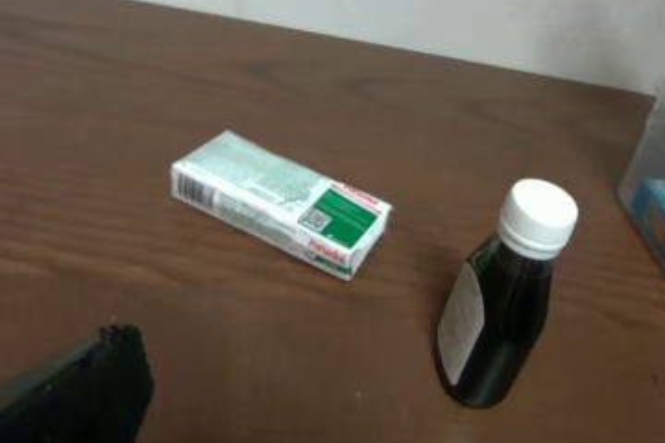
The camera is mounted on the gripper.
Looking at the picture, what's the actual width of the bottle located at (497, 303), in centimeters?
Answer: approx. 4.0 cm
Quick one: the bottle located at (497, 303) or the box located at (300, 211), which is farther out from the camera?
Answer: the box
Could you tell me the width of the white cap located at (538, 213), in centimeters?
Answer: approx. 3.0 cm
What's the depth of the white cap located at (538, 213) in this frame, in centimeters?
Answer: approx. 24.3 cm
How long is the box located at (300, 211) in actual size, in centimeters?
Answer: approx. 12.1 cm
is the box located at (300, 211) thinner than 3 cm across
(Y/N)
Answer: N
